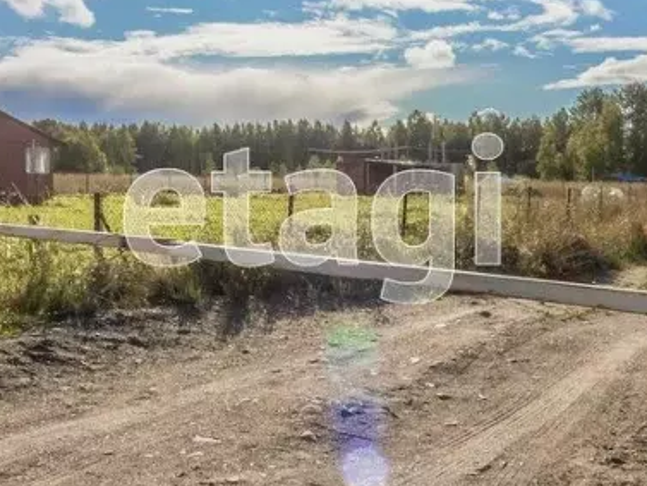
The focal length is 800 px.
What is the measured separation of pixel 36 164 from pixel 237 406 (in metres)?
37.1

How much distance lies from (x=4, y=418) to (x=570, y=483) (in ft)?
12.8

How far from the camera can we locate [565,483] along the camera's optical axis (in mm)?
4781

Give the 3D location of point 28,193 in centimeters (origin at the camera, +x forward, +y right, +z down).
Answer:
(3640, -1357, -233)

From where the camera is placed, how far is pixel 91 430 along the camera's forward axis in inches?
218

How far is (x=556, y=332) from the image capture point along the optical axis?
28.5ft

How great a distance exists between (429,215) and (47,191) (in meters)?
28.1

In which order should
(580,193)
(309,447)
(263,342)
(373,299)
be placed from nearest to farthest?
(309,447)
(263,342)
(373,299)
(580,193)

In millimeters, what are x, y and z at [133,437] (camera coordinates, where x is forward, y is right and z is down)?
(5383, -1270, 1281)

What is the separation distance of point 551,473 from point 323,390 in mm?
2083

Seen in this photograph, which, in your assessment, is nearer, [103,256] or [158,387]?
[158,387]

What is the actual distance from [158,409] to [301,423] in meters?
1.10

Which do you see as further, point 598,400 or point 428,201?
point 428,201

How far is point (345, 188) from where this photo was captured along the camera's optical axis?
511 inches

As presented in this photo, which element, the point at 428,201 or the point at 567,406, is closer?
the point at 567,406

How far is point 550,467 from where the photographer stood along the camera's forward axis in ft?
16.5

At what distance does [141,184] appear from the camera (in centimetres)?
1045

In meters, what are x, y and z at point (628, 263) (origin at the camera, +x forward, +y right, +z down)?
(14.20, 5.40, 0.34)

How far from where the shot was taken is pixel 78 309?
8.35 metres

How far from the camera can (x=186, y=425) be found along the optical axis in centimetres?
564

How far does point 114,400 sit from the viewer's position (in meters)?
6.21

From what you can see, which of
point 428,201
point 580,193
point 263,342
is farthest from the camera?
point 580,193

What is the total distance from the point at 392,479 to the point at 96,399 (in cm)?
261
